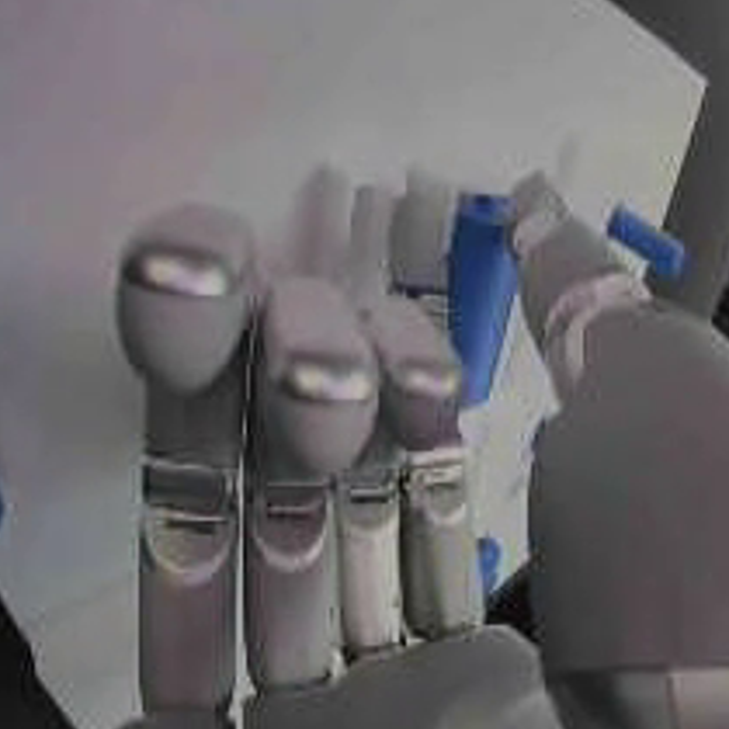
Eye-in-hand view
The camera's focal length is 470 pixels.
How far does pixel 317,81 lie from the point of view of this shot? Give it in meters. Round it. Tell me briefly.
Answer:
The camera is 0.11 metres from pixel 317,81.
How far away from the viewer does pixel 123,380 sit? Give it in meters. Round it. Tell me briefly.
Answer:
The camera is 0.12 metres from pixel 123,380.
Pixel 317,81 is how far from pixel 463,140? Give it in meters. Round it. Tell me briefly.
Answer:
0.06 metres or so.
How distant is pixel 234,26 from pixel 477,22? Give it in meters. Round it. Tell me briefly.
Answer:
Somewhere around 0.08 metres.
